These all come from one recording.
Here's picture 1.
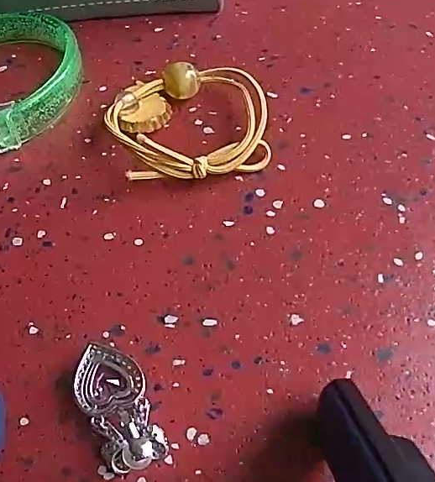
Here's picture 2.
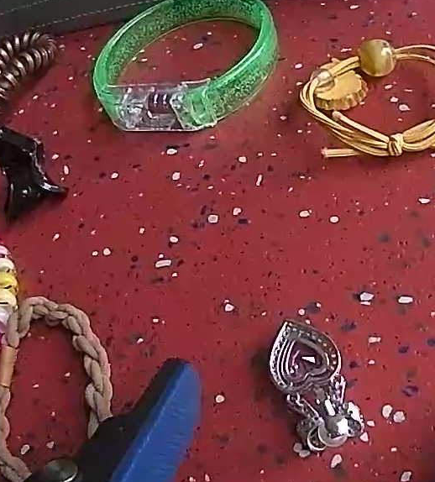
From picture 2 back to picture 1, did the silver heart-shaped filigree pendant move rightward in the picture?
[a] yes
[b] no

b

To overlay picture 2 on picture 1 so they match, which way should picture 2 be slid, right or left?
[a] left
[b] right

a

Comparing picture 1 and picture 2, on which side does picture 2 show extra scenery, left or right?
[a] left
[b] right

a

